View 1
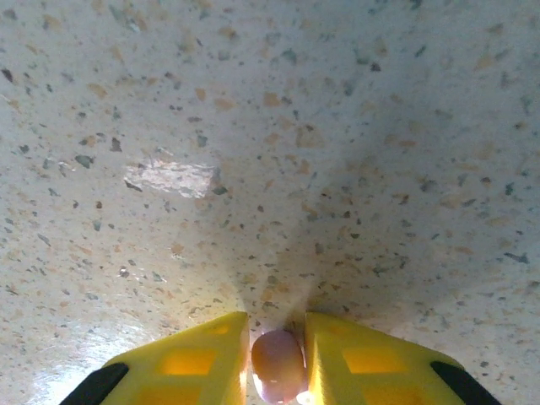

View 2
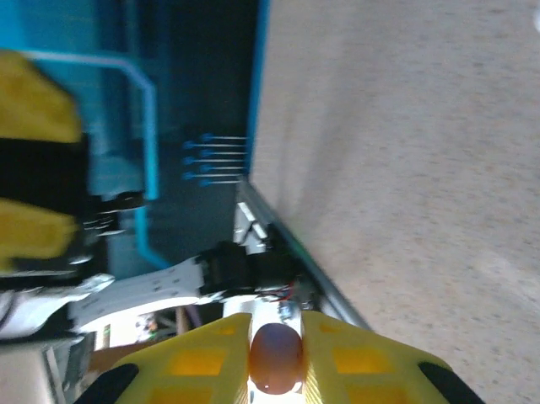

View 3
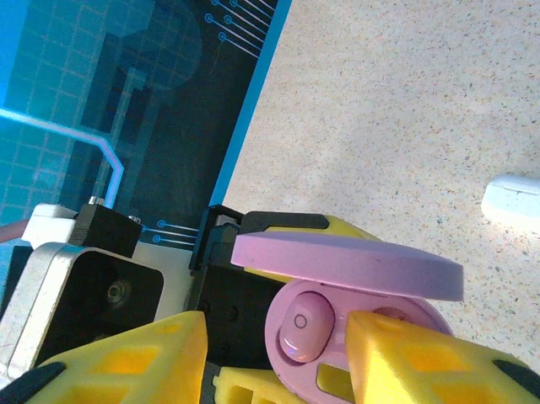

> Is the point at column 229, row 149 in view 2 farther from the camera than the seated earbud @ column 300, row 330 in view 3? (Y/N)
Y.
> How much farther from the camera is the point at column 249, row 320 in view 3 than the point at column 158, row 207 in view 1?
0.076 meters.
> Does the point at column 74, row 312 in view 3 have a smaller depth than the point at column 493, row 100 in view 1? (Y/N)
N.
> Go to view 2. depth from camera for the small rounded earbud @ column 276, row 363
0.082 meters.
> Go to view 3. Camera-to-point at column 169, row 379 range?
0.063 meters.
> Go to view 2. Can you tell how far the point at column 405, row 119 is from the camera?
0.311 meters.
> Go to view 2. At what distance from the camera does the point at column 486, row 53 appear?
0.237 meters.
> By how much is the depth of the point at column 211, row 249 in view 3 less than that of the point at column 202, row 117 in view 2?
0.568 meters.
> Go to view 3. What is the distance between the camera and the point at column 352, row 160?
0.471 meters.
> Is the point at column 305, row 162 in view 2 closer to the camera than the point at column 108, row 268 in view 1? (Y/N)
N.
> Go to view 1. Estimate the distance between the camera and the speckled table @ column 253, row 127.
0.064 meters.
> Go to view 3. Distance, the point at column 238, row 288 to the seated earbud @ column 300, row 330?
0.060 meters.
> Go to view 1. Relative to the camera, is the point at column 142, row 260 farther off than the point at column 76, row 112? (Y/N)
Y.
